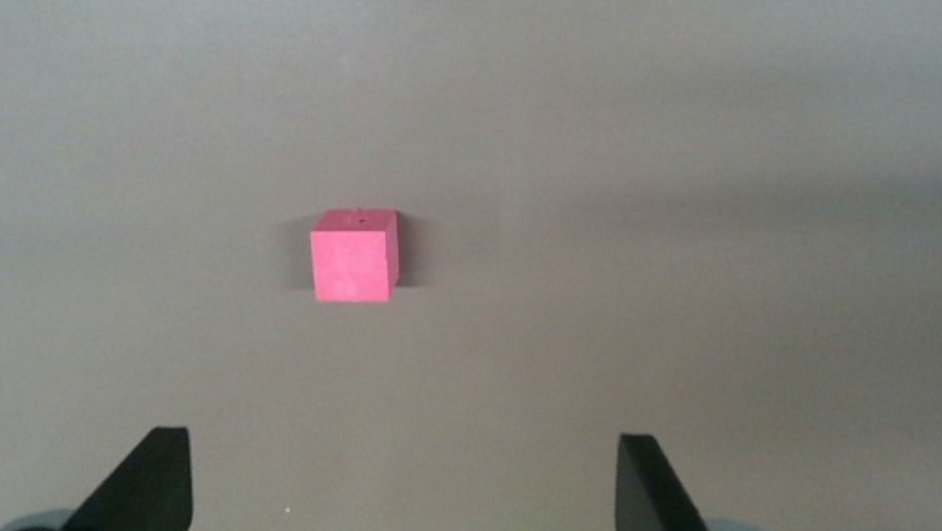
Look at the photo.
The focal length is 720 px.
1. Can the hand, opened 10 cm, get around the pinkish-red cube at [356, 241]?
yes
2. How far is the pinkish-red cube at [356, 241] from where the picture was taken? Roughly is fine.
approx. 57 cm
